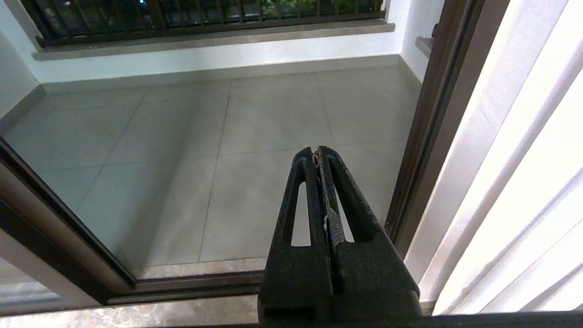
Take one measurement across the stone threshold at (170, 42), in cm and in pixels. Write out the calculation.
True span ≈ 252.9 cm
Opposite edges: (32, 54), (394, 24)
Span in pixels = √((394 − 32)² + (54 − 24)²) = 363 px
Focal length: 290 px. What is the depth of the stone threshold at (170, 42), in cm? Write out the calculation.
Depth = focal length × true span / span in pixels = 290 × 252.9 / 363 = 202.0 cm
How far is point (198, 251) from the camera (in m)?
1.17
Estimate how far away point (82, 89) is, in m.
2.11
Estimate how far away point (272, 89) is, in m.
2.01
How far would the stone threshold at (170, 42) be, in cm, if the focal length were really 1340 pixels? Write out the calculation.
Depth = focal length × true span / span in pixels = 1340 × 252.9 / 363 = 933.6 cm
